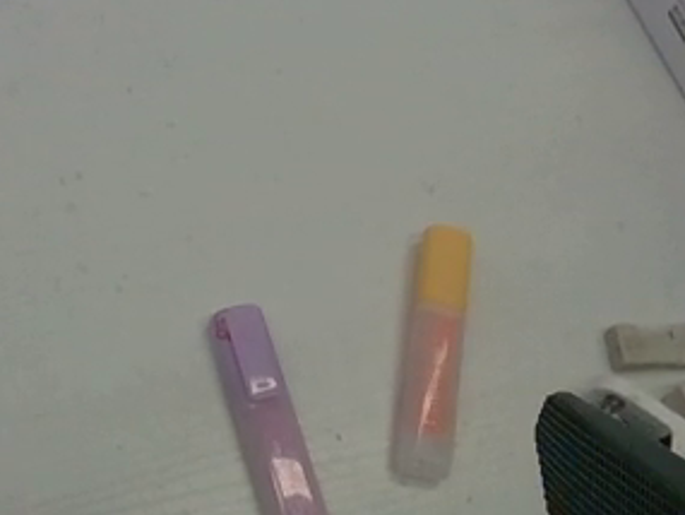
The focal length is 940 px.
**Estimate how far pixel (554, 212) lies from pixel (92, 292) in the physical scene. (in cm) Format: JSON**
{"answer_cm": 23.1}

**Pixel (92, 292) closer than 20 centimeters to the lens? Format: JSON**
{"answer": false}

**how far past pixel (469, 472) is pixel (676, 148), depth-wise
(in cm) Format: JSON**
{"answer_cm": 11.6}

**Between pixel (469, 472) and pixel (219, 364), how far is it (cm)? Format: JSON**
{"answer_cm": 11.7}

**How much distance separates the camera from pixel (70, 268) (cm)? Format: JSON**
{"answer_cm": 40.1}

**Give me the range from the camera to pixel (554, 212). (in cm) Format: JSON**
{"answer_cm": 47.8}

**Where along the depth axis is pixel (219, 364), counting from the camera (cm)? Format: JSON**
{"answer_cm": 39.4}

